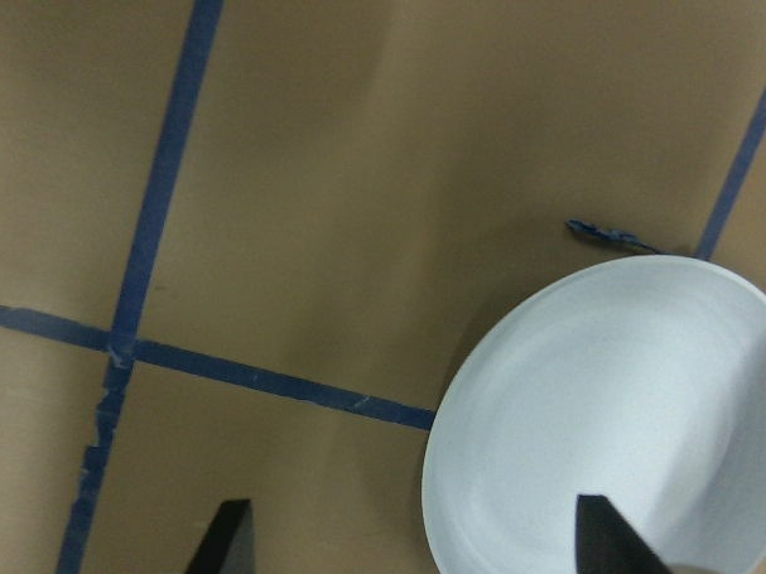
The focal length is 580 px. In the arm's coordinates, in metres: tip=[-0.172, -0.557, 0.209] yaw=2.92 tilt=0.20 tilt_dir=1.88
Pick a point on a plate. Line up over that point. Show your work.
Plate: pixel (615, 430)
Where the gripper would land: (365, 356)
Error right in the image ≈ 0.131 m
Error up in the image ≈ -0.049 m
Image right, in the arm's axes = (cos(yaw), sin(yaw)) = (cos(2.92), sin(2.92)) = (-0.976, 0.220)
Image up, in the arm's axes = (-sin(yaw), cos(yaw)) = (-0.220, -0.976)
Move = error right * image right + error up * image up = 0.131 * (-0.976, 0.220) + (-0.049) * (-0.220, -0.976) = (-0.117, 0.077) m
Goal = tip + move = (-0.172, -0.557) + (-0.117, 0.077) = (-0.289, -0.480) m
Length of the move = sqrt((-0.117)^2 + 0.077^2) = 0.140 m
Lined up before moving (within 0.02 m)? 0.140 >= 0.02, so no
